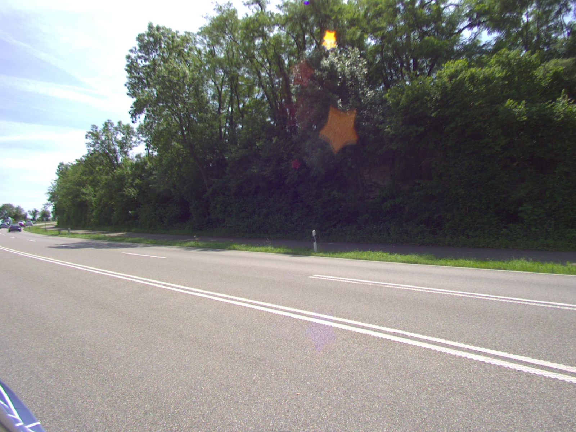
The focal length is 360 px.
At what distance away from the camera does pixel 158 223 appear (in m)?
40.8

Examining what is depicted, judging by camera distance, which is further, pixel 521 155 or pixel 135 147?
pixel 135 147

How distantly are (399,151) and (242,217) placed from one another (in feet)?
47.6

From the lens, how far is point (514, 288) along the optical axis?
719cm

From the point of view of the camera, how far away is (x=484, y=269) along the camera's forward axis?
10.2 meters

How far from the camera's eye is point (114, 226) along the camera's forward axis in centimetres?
5195

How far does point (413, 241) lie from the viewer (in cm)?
1919

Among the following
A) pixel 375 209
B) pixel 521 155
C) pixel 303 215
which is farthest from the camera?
pixel 303 215

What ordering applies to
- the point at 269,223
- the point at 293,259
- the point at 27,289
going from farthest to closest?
the point at 269,223
the point at 293,259
the point at 27,289

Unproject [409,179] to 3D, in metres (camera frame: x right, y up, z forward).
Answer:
(7.81, 2.27, 23.10)

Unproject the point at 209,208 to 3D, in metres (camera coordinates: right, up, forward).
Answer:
(-8.02, 0.70, 36.62)

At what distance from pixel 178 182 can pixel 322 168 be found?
774 inches

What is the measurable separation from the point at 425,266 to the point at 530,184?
934cm

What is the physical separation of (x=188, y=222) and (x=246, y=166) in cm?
1026

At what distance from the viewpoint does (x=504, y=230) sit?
16.5 metres

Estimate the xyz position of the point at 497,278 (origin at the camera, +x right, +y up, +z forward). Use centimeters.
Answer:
(496, -144, 850)

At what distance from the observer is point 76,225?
234 feet

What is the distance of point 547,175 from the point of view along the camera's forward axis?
16.4 meters

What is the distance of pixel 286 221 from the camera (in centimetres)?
2628

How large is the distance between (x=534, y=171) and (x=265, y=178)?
55.8ft

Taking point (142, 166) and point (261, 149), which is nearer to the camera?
point (261, 149)

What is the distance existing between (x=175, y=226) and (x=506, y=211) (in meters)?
31.0

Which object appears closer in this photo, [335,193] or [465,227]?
[465,227]
